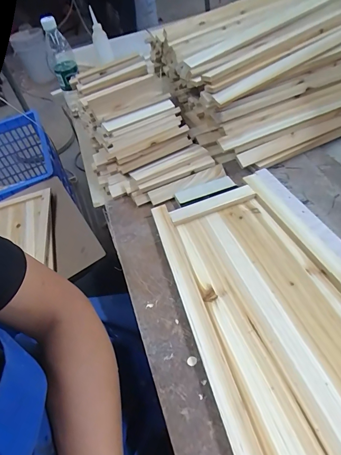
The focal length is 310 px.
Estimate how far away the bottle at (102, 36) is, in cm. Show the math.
Edge pixels: (89, 5), (107, 64)
Actual size: about 21.2 cm
Apparent size = sqrt((107 - 89)^2 + (64 - 5)^2) = 62 px
Depth = focal length * actual size / apparent size = 310 * 21.2 / 62 = 106.0 cm
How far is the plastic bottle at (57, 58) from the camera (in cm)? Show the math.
Edge pixels: (46, 16), (71, 90)
Actual size: about 20.0 cm
Apparent size = sqrt((71 - 46)^2 + (90 - 16)^2) = 78 px
Depth = focal length * actual size / apparent size = 310 * 20.0 / 78 = 79.5 cm
